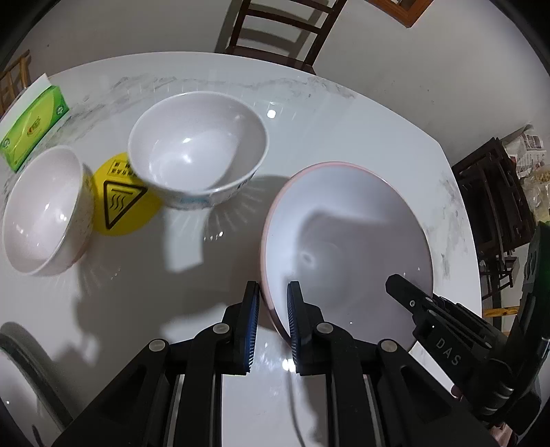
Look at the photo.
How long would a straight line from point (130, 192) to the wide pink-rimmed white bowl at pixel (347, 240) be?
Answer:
21.9 cm
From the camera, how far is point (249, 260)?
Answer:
Roughly 18.7 cm.
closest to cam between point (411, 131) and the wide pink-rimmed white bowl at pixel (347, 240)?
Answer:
The wide pink-rimmed white bowl at pixel (347, 240) is the nearer one.
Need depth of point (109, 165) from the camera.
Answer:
About 17.0 cm from the camera.
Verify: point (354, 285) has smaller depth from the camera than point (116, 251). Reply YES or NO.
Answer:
NO
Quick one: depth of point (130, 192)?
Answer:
I'd say 17.0 cm.
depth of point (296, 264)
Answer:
It's 18.3 cm away.
